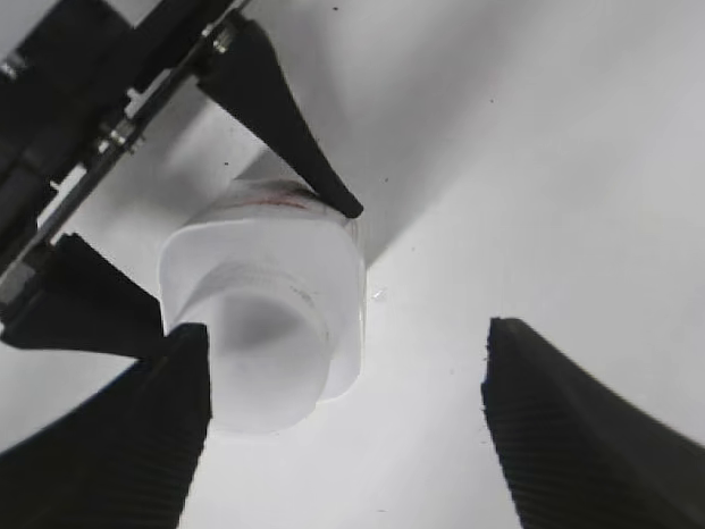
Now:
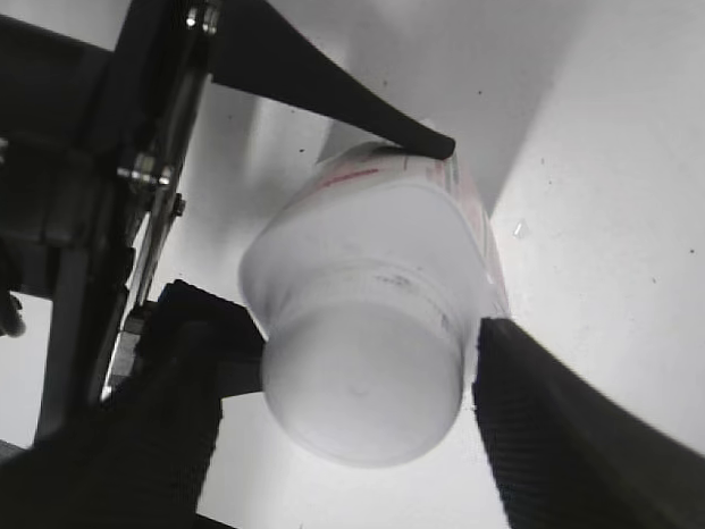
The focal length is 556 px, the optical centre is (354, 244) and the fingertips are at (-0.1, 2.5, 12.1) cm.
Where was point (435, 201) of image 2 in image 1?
[345, 247]
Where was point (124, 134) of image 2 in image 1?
[114, 98]
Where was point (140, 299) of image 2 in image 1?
[47, 238]
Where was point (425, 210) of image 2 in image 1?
[337, 248]
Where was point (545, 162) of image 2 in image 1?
[414, 250]
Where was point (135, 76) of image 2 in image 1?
[143, 54]
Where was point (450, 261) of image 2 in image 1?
[341, 293]
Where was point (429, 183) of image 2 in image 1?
[344, 232]
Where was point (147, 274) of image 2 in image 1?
[65, 219]
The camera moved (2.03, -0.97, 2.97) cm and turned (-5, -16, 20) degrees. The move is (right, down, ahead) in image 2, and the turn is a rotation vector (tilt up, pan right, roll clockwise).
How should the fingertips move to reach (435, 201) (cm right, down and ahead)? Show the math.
Same point in image 1: (345, 247)
Lens distortion: small
Corrected for the turn = (345, 247) rotated by (5, 16, -20) degrees = (494, 174)
Disparity in x = 494 - 435 = 59 px
Pixels from centre = 494 - 354 = 140 px
Depth = (focal length * move right - pixels from centre * move ahead) / disparity = (556 * 2.03 - 140 * 2.97) / 59 = (1128.68 - 415.8) / 59 = 712.88 / 59 = 12.1 cm
Right of the camera = (x - centre x) * depth / focal length = (435 - 354) * 12.1 / 556 = 1.8 cm
Down from the camera = (y - centre y) * depth / focal length = (201 - 244) * 12.1 / 556 = -0.9 cm
From the fingertips = (right, down, depth) - fingertips = (1.8, -0.9, 12.1) - (-0.1, 2.5, 12.1) = (1.9, -3.4, 0.0) cm
If I closed now, would that point be between the fingertips? no
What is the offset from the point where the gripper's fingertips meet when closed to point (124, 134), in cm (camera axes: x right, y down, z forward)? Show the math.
Same point in image 1: (114, 98)
Lens distortion: small
Corrected for the turn = (114, 98) rotated by (5, 16, -20) degrees = (237, 121)
Disparity in x = 237 - 124 = 113 px
Pixels from centre = 237 - 354 = -117 px
Depth = (focal length * move right - pixels from centre * move ahead) / disparity = (556 * 2.03 - (-117) * 2.97) / 113 = (1128.68 - (-347.49)) / 113 = 1476.17 / 113 = 13.1 cm
Right of the camera = (x - centre x) * depth / focal length = (124 - 354) * 13.1 / 556 = -5.4 cm
Down from the camera = (y - centre y) * depth / focal length = (134 - 244) * 13.1 / 556 = -2.6 cm
From the fingertips = (right, down, depth) - fingertips = (-5.4, -2.6, 13.1) - (-0.1, 2.5, 12.1) = (-5.3, -5.1, 1.0) cm
If I closed now, would that point be between the fingertips? no
